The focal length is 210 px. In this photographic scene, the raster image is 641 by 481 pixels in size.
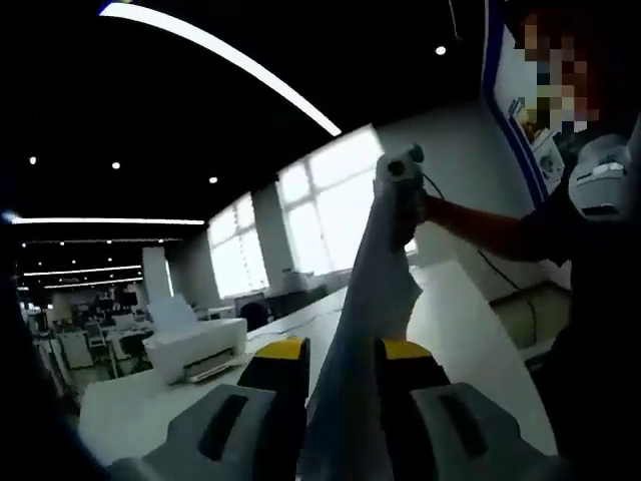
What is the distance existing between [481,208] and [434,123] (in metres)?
1.269

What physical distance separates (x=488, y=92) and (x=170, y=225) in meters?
6.700

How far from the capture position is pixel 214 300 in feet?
13.637

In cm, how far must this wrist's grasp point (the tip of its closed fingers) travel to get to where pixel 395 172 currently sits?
27.2

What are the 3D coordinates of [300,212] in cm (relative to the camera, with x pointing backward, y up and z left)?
(-310.0, 42.1, 56.7)

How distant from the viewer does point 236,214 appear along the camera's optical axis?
3.779 meters

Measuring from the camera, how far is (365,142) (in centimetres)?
269.7

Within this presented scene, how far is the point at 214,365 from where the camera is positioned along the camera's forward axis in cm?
56.0

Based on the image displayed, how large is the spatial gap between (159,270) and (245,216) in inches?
125.67

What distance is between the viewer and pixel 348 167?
2.793 m

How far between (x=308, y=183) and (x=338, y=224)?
0.795 m

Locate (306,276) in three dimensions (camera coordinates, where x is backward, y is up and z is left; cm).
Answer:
(-257.8, -43.0, 39.7)

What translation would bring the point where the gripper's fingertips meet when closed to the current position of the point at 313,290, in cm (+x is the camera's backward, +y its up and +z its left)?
(-249.6, -56.7, 31.5)

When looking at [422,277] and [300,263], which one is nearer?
[422,277]

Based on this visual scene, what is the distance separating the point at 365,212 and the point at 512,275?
2.037 metres

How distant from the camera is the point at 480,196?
6.817ft

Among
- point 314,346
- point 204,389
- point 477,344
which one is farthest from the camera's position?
point 314,346

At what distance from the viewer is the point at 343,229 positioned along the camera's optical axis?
2.805 m

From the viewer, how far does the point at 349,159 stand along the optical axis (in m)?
2.793

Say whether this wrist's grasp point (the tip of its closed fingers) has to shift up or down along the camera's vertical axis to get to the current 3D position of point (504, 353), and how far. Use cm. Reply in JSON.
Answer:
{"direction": "down", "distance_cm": 16.4}

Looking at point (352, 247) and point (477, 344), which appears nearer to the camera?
point (477, 344)

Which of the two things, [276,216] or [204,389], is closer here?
[204,389]

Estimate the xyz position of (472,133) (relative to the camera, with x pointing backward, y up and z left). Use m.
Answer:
(-2.079, 1.389, -1.722)

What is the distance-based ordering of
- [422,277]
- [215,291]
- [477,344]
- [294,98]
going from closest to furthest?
1. [477,344]
2. [422,277]
3. [294,98]
4. [215,291]

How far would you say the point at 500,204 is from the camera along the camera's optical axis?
6.453 feet

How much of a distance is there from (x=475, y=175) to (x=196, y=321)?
2.914 meters

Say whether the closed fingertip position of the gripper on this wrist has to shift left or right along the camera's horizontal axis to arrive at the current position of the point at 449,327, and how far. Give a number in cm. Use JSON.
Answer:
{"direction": "right", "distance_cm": 31.4}
